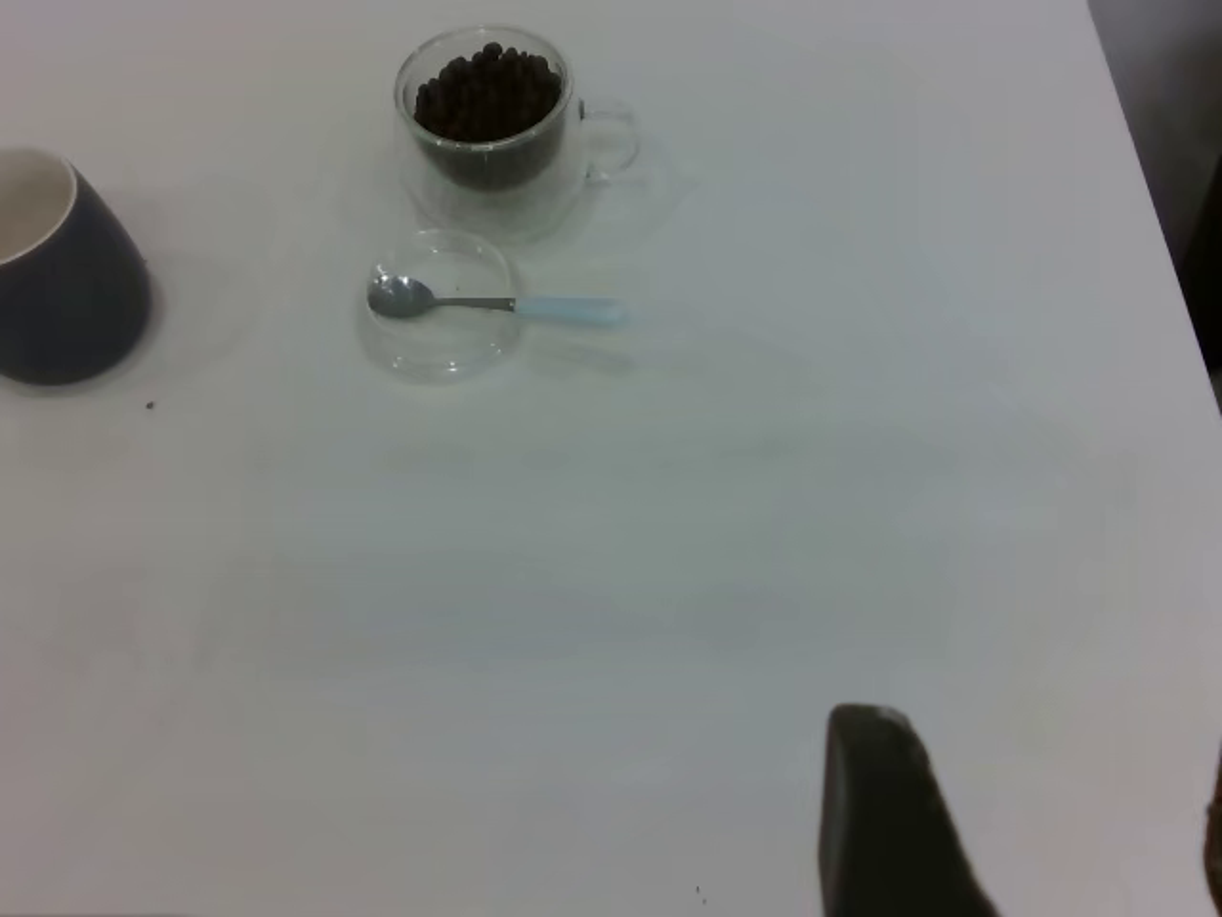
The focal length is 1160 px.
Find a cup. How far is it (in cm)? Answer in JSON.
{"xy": [60, 285], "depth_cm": 52.8}
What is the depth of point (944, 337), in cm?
55.5
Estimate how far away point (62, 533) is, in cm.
52.2
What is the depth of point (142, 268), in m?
0.583
